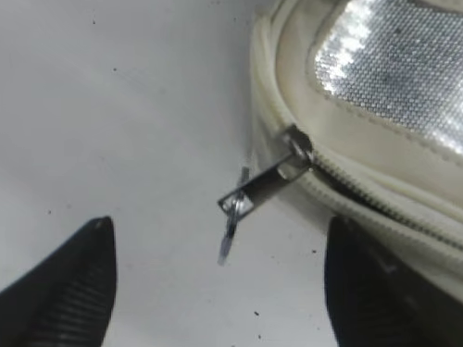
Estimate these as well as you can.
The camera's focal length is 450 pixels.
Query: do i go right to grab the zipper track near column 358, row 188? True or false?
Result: true
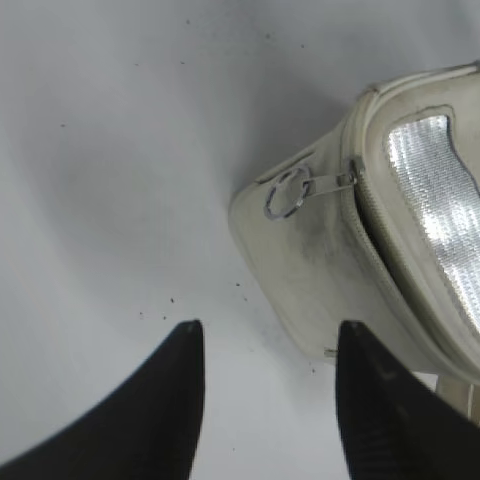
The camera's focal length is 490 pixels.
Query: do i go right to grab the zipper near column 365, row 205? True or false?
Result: true
